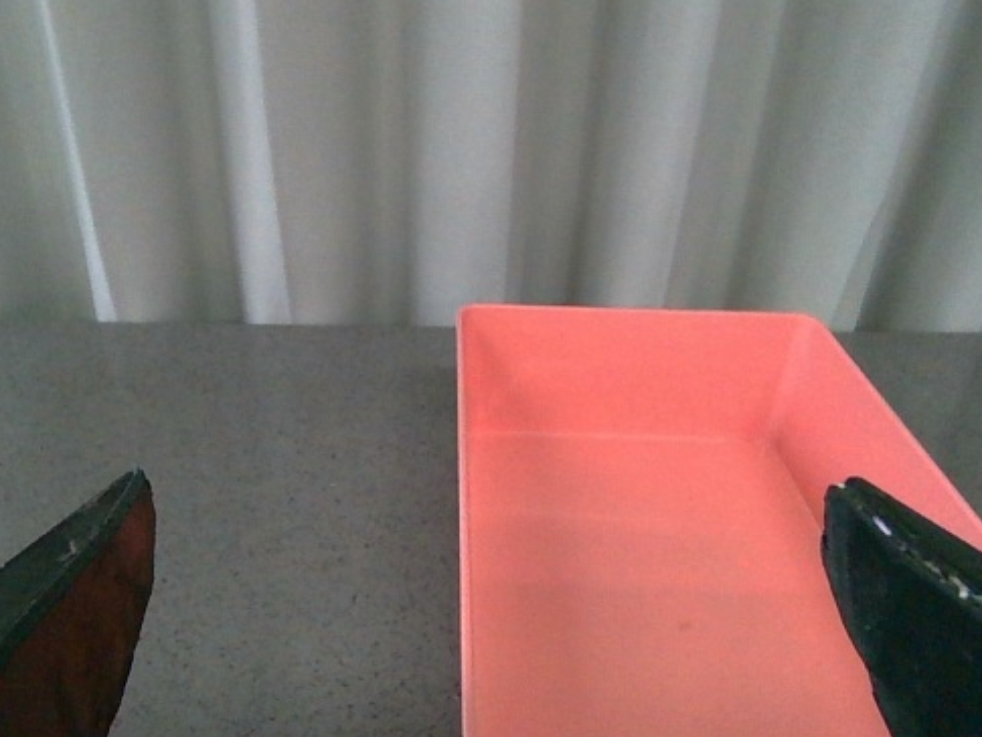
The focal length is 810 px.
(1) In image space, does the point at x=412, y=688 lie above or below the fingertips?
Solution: below
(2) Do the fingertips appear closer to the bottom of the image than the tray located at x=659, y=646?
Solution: no
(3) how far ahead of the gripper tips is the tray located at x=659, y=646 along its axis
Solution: 7.8 in
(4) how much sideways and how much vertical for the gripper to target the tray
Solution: 4.8 in to the right / 11.3 in down
